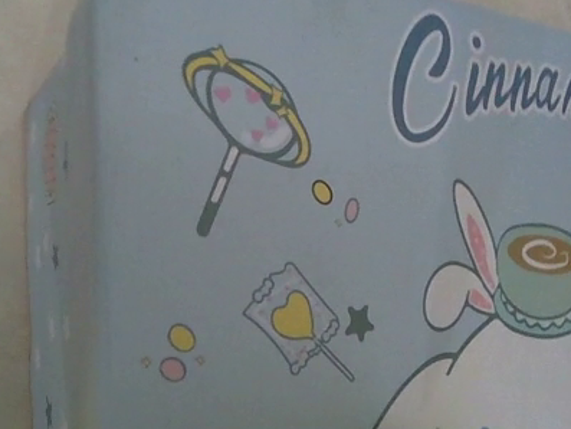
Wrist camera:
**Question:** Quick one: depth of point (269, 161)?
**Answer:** That's 3.3in.

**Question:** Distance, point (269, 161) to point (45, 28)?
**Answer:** Close to 3.4in.

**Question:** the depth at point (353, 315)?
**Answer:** The depth is 3.5in.

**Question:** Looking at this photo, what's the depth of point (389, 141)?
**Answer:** The depth is 3.8in.

